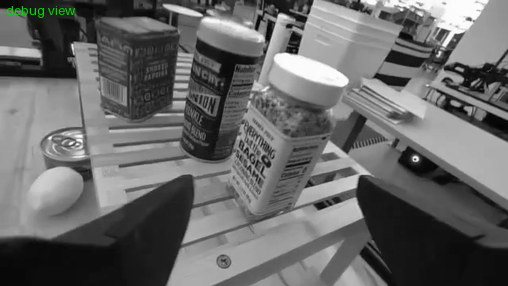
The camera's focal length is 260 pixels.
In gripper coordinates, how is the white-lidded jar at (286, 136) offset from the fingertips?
Right 0.8 cm, then up 1.0 cm, then forward 3.7 cm
